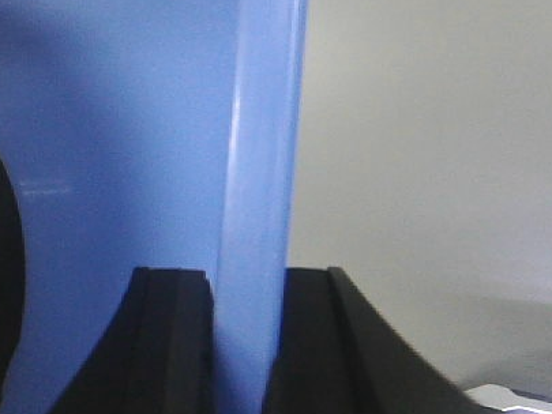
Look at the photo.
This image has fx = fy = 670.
What depth does the camera see the point at (355, 331) at? Use centimeters. Leave out the unit.
10.1
What depth does the camera see the point at (226, 204) at? Use centimeters. Leave out the unit.
13.8
What depth does the camera see the point at (181, 44) at? Use centimeters. Leave out the unit.
20.7
What depth does the camera see the point at (142, 309) at? Use centimeters. Leave out the unit.
11.0
What depth does the camera see the point at (383, 183) at? Use centimeters. Leave out the unit.
119.7
What depth does the camera see the point at (353, 354) at? Use centimeters. Leave out the unit.
9.7
Camera-to-point at (218, 135) range? Use centimeters. Leave out the unit.
18.8
Straight-line distance, the point at (355, 331) to the point at (226, 204)? Use centimeters. Leave out the unit.
4.6
